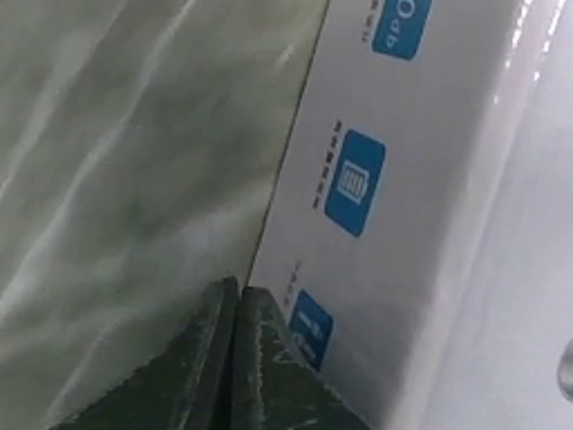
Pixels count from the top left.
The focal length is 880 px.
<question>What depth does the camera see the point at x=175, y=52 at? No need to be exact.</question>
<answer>approximately 0.16 m</answer>
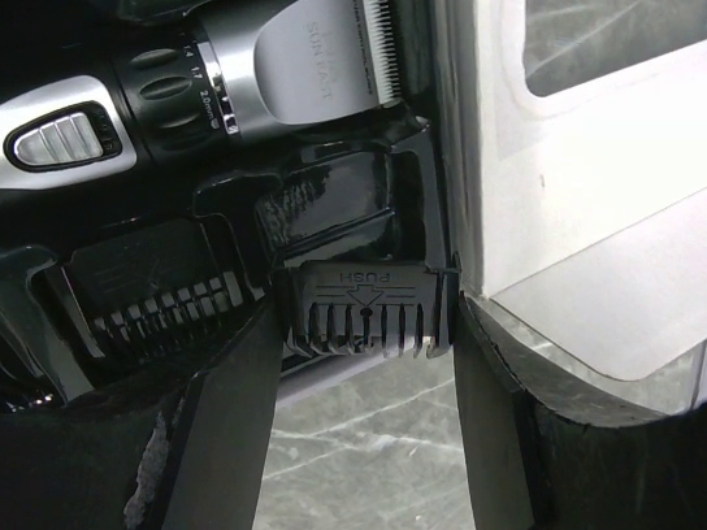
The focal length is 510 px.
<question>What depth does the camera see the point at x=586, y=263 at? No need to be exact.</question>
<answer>approximately 0.20 m</answer>
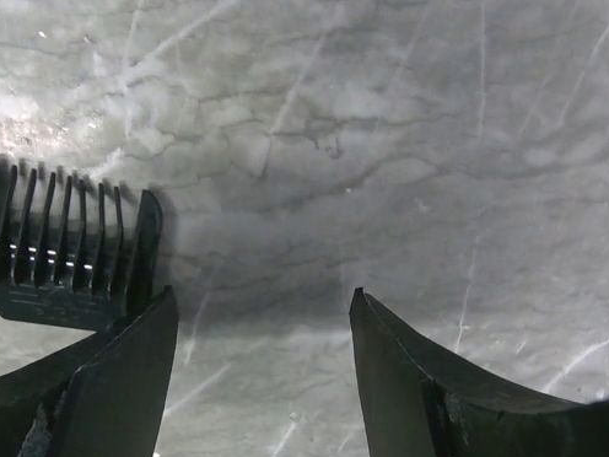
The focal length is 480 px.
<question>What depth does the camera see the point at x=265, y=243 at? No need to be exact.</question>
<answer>approximately 0.14 m</answer>
